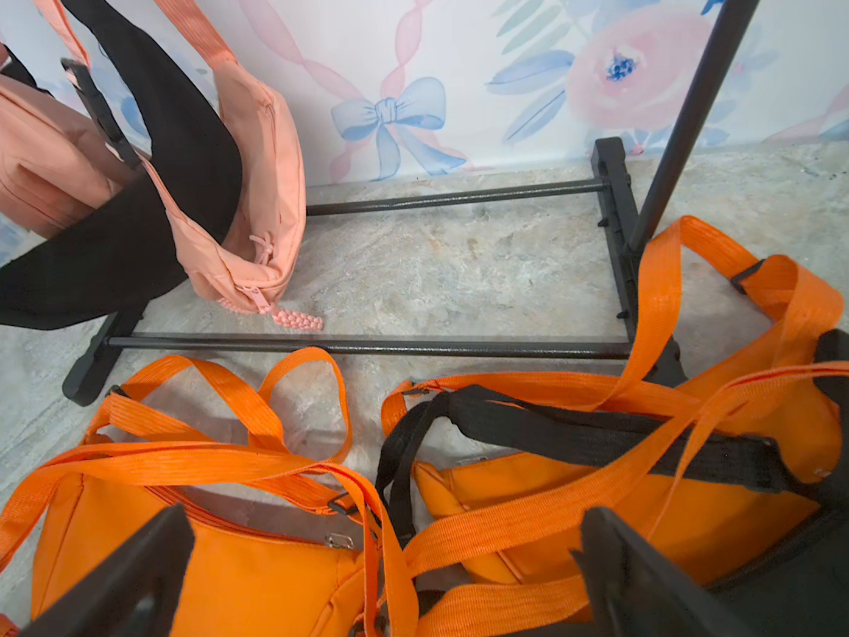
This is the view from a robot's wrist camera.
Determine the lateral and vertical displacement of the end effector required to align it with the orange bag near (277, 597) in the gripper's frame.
Left 7.9 cm and down 20.9 cm.
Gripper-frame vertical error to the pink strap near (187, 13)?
Up 13.3 cm.
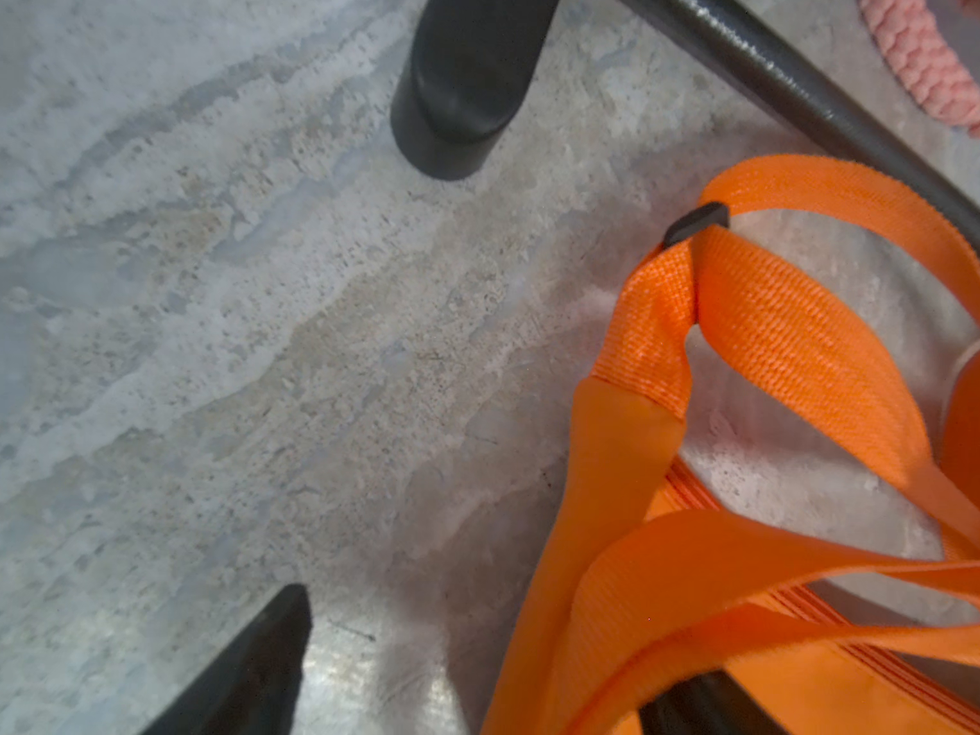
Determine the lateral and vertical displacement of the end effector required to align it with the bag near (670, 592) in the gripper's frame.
Right 3.5 cm and up 2.2 cm.
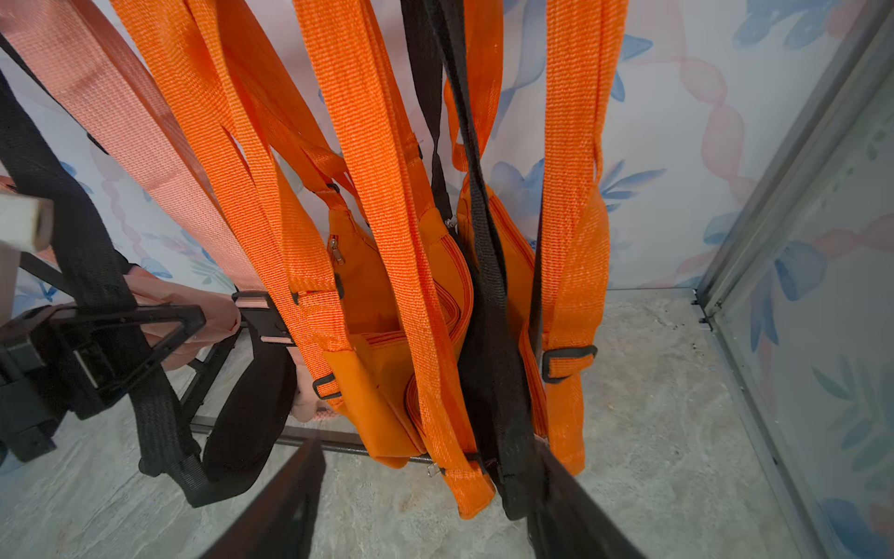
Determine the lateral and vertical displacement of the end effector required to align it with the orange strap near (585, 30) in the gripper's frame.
Right 5.5 cm and up 11.2 cm.
